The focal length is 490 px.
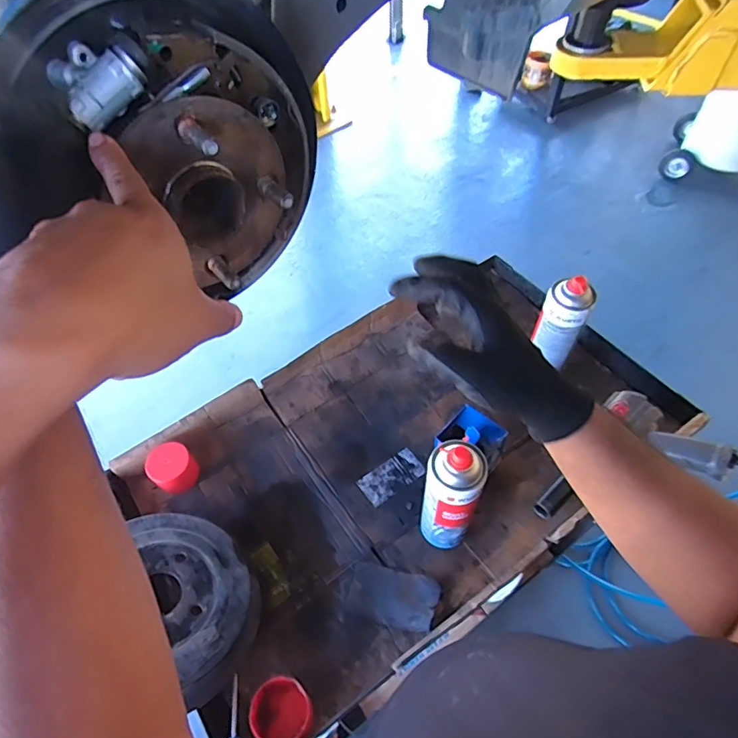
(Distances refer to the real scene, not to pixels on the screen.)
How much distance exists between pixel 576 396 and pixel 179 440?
0.595 metres

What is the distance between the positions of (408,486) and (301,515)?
6.55 inches

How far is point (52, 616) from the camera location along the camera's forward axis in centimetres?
21.4

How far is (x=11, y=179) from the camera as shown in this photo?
9.72 inches

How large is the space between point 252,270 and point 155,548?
0.393m

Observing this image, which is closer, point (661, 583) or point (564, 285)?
point (661, 583)

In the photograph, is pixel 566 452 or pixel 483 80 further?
pixel 483 80

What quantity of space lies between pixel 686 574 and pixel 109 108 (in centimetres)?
50.9

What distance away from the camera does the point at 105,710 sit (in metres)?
0.209

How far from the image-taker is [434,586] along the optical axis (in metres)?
0.640

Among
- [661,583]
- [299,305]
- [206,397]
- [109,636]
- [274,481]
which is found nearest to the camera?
[109,636]

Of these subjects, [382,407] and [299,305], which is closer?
[382,407]

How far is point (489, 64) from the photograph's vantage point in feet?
1.729

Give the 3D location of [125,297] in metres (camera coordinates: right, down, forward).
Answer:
(-0.097, -0.028, 0.194)

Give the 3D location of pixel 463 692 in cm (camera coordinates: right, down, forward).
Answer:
(6.8, 23.5, 35.2)

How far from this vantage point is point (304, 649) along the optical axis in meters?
0.618

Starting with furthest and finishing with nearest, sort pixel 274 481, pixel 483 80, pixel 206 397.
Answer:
pixel 206 397 > pixel 274 481 > pixel 483 80

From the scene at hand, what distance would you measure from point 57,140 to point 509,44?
0.428 meters

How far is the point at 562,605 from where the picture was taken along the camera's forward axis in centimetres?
137.5

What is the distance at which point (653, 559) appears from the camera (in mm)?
388

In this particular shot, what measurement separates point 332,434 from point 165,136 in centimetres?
55.2

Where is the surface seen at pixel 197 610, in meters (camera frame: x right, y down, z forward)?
(-0.204, 0.288, 0.576)

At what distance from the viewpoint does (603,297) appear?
92.27 inches
